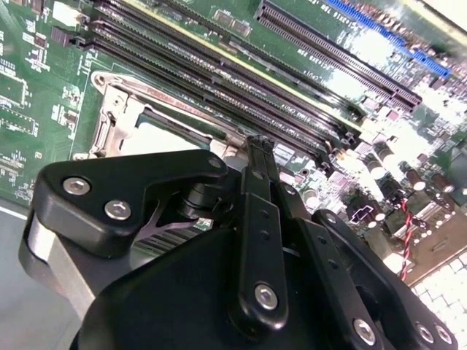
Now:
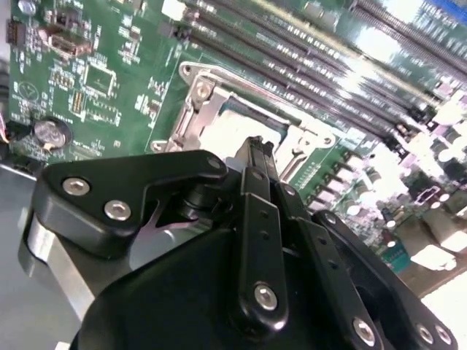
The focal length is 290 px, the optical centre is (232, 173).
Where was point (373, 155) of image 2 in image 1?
[305, 171]
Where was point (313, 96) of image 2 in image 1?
[234, 109]
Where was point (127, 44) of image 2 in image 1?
[33, 51]
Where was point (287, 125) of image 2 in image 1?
[210, 139]
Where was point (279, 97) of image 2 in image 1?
[198, 110]
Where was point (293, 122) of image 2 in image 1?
[216, 136]
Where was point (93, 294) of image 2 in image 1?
on the gripper
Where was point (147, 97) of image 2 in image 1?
[63, 107]
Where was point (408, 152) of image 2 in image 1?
[334, 170]
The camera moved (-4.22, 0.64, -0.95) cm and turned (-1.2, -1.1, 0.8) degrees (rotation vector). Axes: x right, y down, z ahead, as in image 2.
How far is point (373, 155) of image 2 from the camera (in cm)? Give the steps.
Same point in image 1: (305, 171)
Lens distortion: small
Without the rotation = (305, 171) rotated by (1.2, 1.1, -0.8) degrees = (311, 164)
Disparity in x = 311 − 373 = -62 px
Pixels from centre = 311 − 232 = 79 px
Depth = (focal length × move right − pixels from centre × move ahead) / disparity = (290 × (-4.22) − 79 × (-0.95)) / (-62) = (-1223.8 − (-75.05)) / (-62) = -1148.75 / (-62) = 18.5 cm
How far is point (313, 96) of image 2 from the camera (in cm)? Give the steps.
Same point in image 1: (234, 109)
Lens distortion: small
Without the rotation = (234, 109) rotated by (1.2, 1.1, -0.8) degrees = (239, 103)
Disparity in x = 239 − 313 = -74 px
Pixels from centre = 239 − 232 = 7 px
Depth = (focal length × move right − pixels from centre × move ahead) / disparity = (290 × (-4.22) − 7 × (-0.95)) / (-74) = (-1223.8 − (-6.65)) / (-74) = -1217.15 / (-74) = 16.4 cm
